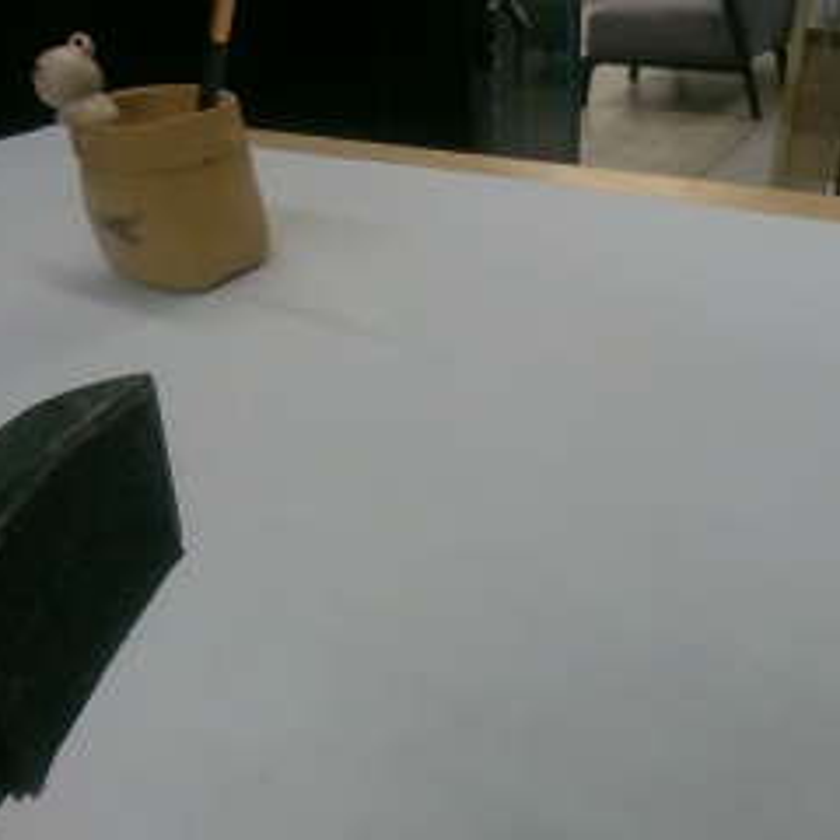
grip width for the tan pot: 8 centimeters.
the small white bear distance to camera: 32 centimeters.
